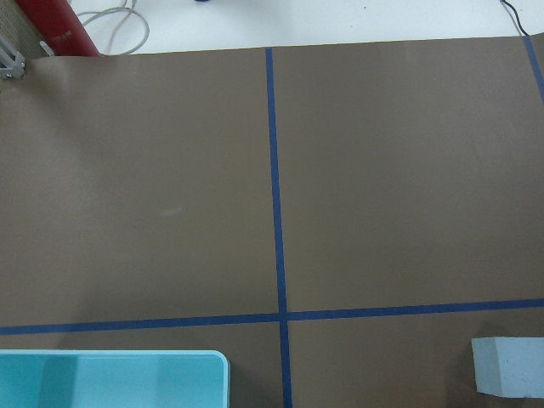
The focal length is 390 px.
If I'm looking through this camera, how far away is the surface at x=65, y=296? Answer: 0.503 meters
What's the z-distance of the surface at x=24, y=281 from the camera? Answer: 0.509 meters
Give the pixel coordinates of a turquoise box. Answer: x=111, y=379
